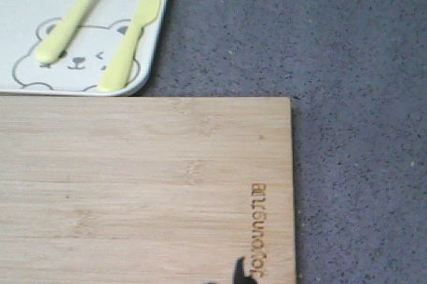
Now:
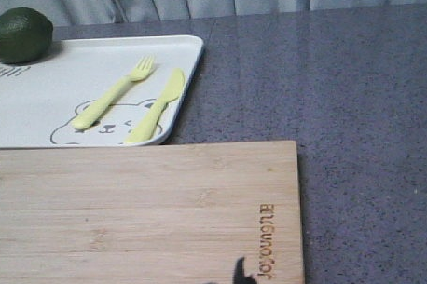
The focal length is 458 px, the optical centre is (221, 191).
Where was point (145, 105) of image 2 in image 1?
[118, 29]
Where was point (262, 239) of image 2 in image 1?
[254, 228]
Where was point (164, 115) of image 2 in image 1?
[141, 47]
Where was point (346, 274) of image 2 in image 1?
[336, 262]
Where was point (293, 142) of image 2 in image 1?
[287, 100]
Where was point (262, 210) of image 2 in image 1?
[254, 192]
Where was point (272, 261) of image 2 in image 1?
[264, 255]
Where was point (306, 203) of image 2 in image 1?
[299, 174]
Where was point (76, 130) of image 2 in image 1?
[42, 64]
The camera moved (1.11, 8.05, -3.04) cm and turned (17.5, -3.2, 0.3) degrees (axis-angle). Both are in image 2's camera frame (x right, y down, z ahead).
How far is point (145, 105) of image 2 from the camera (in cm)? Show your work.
Match in image 1: (118, 29)
Lens distortion: small
With the camera's turn undone = (118, 29) rotated by (-17.5, 3.2, -0.3) degrees = (149, 177)
Shift in y = 177 - 105 = 72 px
Pixels from centre = 177 - 191 = -14 px
Depth = (focal length * move down - pixels from centre * move ahead) / shift = (458 * 8.05 - (-14) * (-3.04)) / 72 = (3686.9 - 42.56) / 72 = 3644.34 / 72 = 50.6 cm
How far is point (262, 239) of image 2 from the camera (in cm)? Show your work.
Match in image 1: (254, 228)
Lens distortion: small
With the camera's turn undone = (254, 228) rotated by (-17.5, 3.2, -0.3) degrees = (284, 378)
Shift in y = 378 - 239 = 139 px
Pixels from centre = 378 - 191 = 187 px
Depth = (focal length * move down - pixels from centre * move ahead) / shift = (458 * 8.05 - 187 * (-3.04)) / 139 = (3686.9 - (-568.48)) / 139 = 4255.38 / 139 = 30.6 cm
